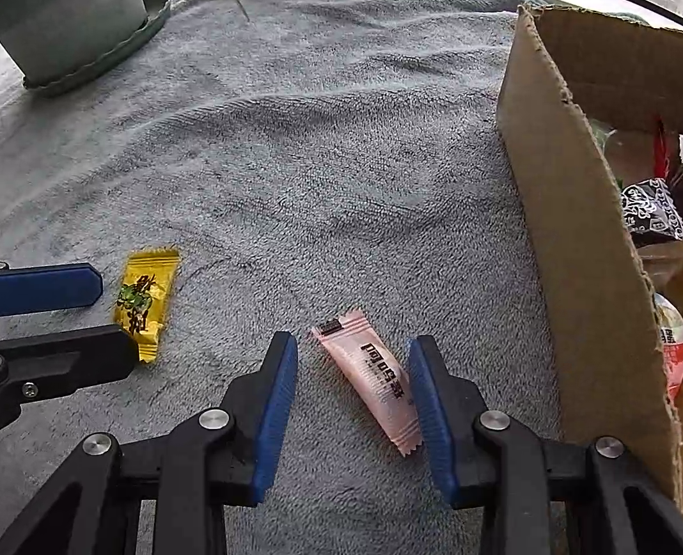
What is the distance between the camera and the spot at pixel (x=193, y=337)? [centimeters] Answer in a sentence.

Seen from the camera, the spot at pixel (x=193, y=337) lies at a depth of 13.2 centimeters.

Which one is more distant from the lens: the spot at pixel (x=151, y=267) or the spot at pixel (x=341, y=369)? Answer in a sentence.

From the camera's viewpoint, the farther of the spot at pixel (x=151, y=267) and the spot at pixel (x=341, y=369) is the spot at pixel (x=151, y=267).

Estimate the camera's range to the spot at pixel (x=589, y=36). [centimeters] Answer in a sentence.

Seen from the camera, the spot at pixel (x=589, y=36) lies at a depth of 11.6 centimeters.

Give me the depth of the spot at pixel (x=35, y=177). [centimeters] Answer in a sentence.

The spot at pixel (x=35, y=177) is at a depth of 18.2 centimeters.

